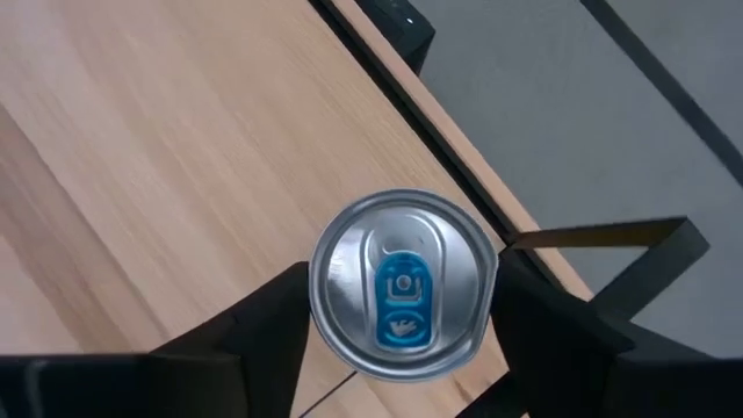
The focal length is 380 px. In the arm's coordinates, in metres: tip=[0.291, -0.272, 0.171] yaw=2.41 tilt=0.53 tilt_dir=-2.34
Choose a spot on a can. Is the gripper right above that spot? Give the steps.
Can: at (403, 262)
Spot straight below the gripper: (404, 274)
Offset right in the image ≈ -0.002 m
Offset up in the image ≈ 0.004 m
Image right, in the arm's axes = (cos(yaw), sin(yaw)) = (cos(2.41), sin(2.41)) = (-0.744, 0.668)
Image up, in the arm's axes = (-sin(yaw), cos(yaw)) = (-0.668, -0.744)
Move = offset right * image right + offset up * image up = -0.002 * (-0.744, 0.668) + 0.004 * (-0.668, -0.744) = (-0.001, -0.004) m
New position = tip + move = (0.291, -0.272) + (-0.001, -0.004) = (0.290, -0.276) m
Distance to move = sqrt((-0.001)^2 + (-0.004)^2) = 0.004 m
Lined up (within 0.02 m)? 0.004 < 0.02, so yes
